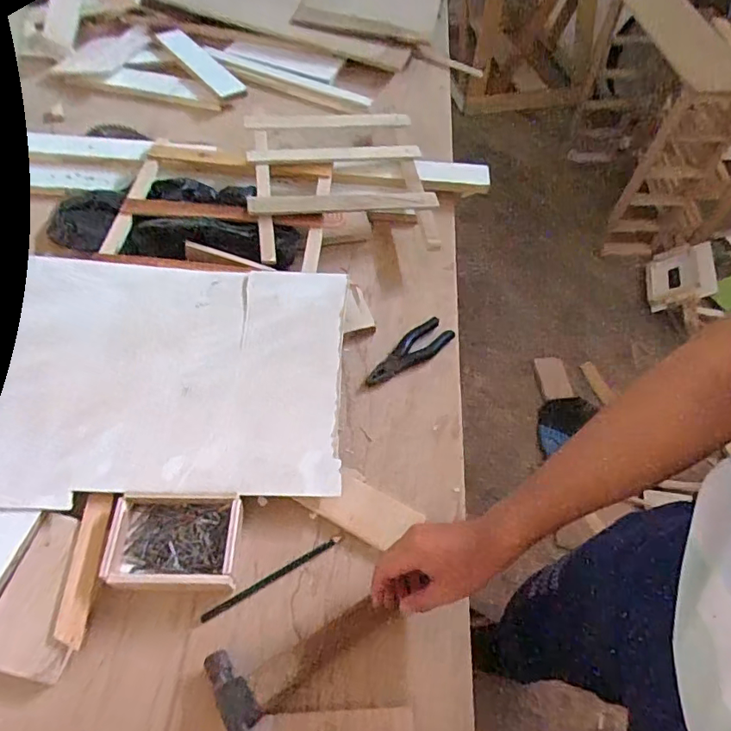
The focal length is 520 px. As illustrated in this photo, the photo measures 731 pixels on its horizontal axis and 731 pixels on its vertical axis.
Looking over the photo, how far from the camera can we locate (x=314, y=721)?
0.487 m

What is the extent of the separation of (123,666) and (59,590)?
0.105m

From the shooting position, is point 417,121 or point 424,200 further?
point 417,121

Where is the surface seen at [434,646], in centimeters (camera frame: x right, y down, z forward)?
(7.0, 28.4, 52.6)

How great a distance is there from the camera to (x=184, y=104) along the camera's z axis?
1.042m

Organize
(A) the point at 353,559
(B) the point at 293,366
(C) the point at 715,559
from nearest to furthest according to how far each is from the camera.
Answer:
(C) the point at 715,559, (A) the point at 353,559, (B) the point at 293,366

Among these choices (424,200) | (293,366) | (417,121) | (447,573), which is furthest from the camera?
(417,121)

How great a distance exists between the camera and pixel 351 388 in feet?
2.315

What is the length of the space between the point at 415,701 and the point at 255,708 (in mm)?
153

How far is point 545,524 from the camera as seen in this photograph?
0.473 metres

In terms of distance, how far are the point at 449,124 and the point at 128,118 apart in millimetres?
663

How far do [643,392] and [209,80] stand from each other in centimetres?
103.5

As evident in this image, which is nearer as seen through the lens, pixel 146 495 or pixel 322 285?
pixel 146 495

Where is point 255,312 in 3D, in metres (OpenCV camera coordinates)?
(-0.145, -0.070, 0.687)

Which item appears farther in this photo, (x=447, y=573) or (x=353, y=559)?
(x=353, y=559)

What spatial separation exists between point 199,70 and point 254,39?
0.141 meters

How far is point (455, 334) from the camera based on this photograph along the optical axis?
74.4cm

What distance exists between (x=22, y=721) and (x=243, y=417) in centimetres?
36.3

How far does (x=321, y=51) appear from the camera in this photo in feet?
3.744

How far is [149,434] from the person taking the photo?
616 millimetres

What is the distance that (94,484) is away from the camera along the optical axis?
58.4 centimetres

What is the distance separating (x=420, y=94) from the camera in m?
1.039

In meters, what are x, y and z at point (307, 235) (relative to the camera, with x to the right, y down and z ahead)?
(-0.090, -0.201, 0.808)
